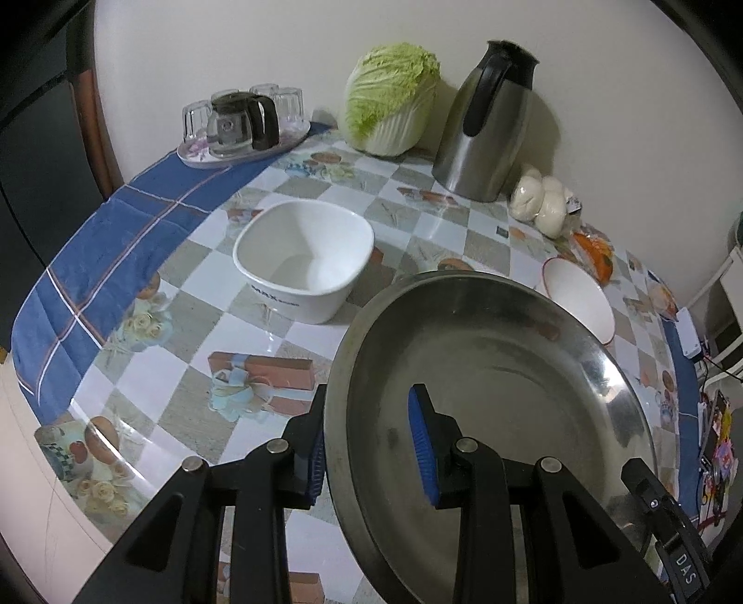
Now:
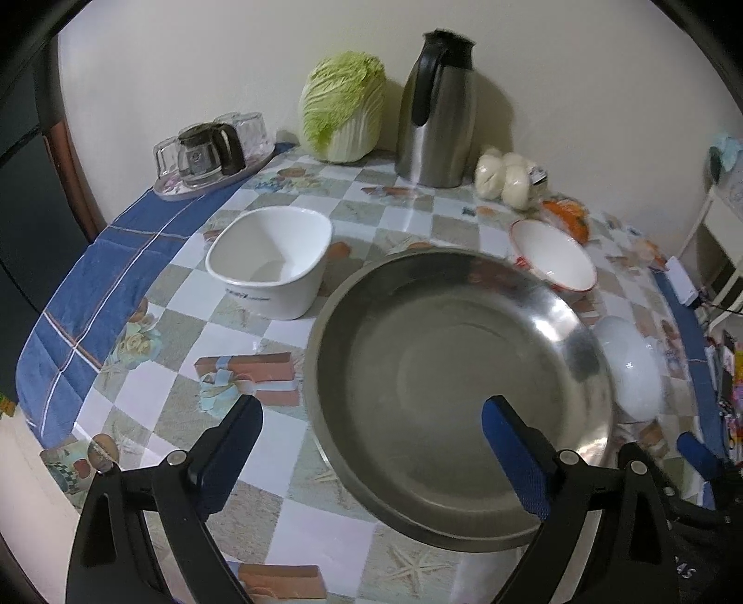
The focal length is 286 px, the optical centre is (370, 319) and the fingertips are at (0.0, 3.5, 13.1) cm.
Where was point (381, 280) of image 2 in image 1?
[424, 302]
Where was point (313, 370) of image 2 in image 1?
[344, 388]
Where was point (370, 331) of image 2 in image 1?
[407, 356]
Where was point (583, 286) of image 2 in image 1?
[605, 334]
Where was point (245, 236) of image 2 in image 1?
[277, 228]
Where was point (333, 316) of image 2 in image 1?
[369, 332]
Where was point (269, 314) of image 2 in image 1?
[292, 315]
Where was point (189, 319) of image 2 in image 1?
[205, 306]
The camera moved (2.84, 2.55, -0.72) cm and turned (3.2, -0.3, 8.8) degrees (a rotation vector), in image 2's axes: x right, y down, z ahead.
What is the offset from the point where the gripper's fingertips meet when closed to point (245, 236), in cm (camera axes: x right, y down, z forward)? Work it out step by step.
In image 1: (277, 228)
Lens distortion: too large to triangulate
Depth ~ 26.5 cm
Right of the camera ~ -12.8 cm
Down from the camera ~ -8.5 cm
Offset = (right, down, depth) - fingertips = (-12.8, -8.5, 26.5) - (0.0, 3.5, 13.1) = (-12.8, -12.0, 13.4) cm
Between the fingers? no
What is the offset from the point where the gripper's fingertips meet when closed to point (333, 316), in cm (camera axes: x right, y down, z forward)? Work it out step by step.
In image 1: (369, 332)
Lens distortion: small
Without the rotation = (369, 332) rotated by (-3.2, 0.3, -8.8) degrees = (374, 348)
Shift in x = 374 - 333 = 41 px
Pixels from centre = 374 - 370 = 4 px
Depth = (focal length * move right - pixels from centre * move ahead) / shift = (286 * 2.84 - 4 * (-0.72)) / 41 = (812.24 - (-2.88)) / 41 = 815.12 / 41 = 19.9 cm
Right of the camera = (x - centre x) * depth / focal length = (333 - 370) * 19.9 / 286 = -2.6 cm
Down from the camera = (y - centre y) * depth / focal length = (316 - 319) * 19.9 / 286 = -0.2 cm
Offset = (right, down, depth) - fingertips = (-2.6, -0.2, 19.9) - (0.0, 3.5, 13.1) = (-2.6, -3.7, 6.8) cm
Between the fingers? no
